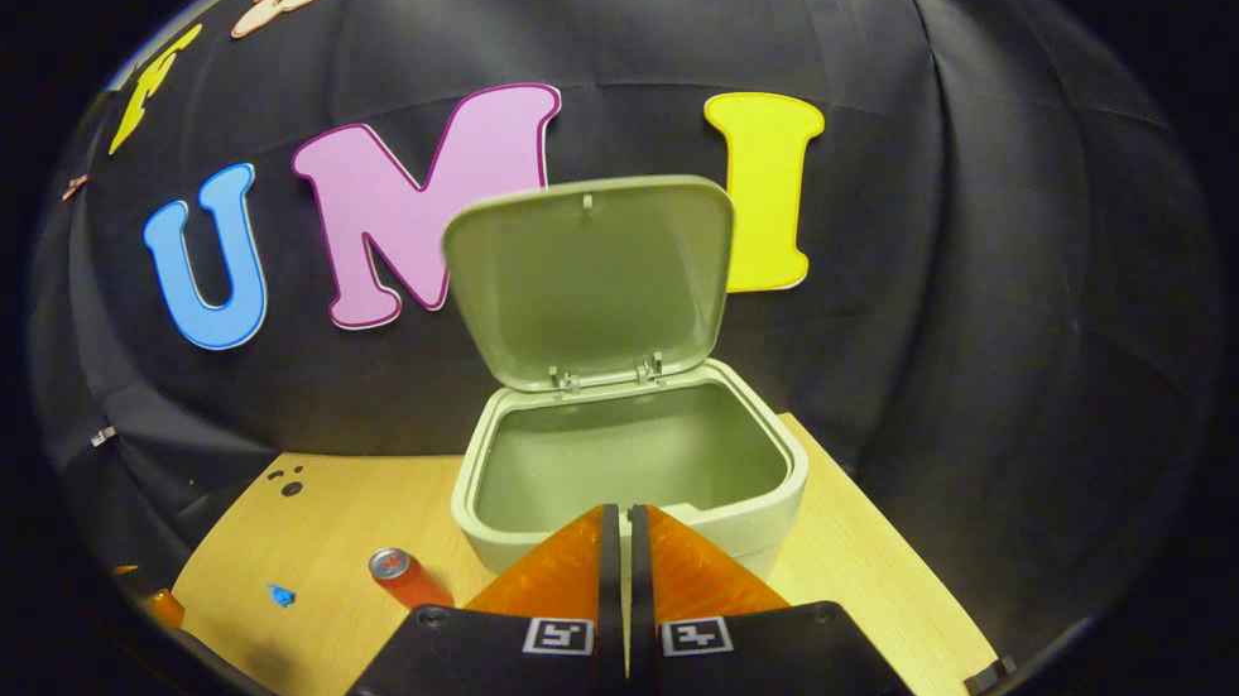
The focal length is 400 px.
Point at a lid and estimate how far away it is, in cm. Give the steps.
Pixel: (591, 279)
Endpoints: (455, 299), (729, 267)
Size in the image = sqrt((729 - 455)**2 + (299 - 267)**2) = 276 px
Real size ~ 20.2 cm
Distance = focal length * real size / size in the image = 400 * 20.2 / 276 = 29.3 cm
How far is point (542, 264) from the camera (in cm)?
27.0
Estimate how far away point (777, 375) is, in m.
0.616
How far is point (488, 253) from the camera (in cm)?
25.7
